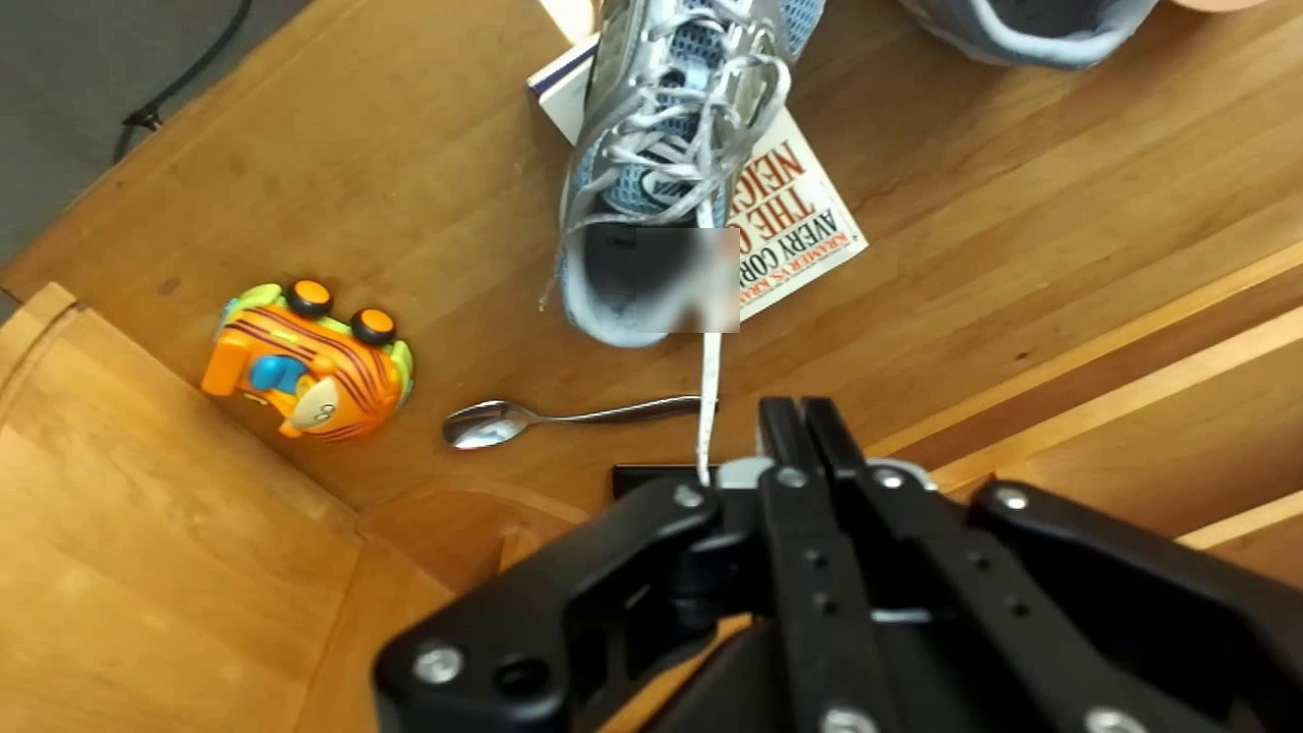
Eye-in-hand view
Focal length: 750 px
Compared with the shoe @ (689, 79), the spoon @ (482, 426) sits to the left in the photo.
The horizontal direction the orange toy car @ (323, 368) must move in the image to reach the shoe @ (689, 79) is right.
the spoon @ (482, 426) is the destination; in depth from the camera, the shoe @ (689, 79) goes farther
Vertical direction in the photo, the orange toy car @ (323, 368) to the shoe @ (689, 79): up.
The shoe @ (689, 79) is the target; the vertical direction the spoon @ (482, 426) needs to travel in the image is up.
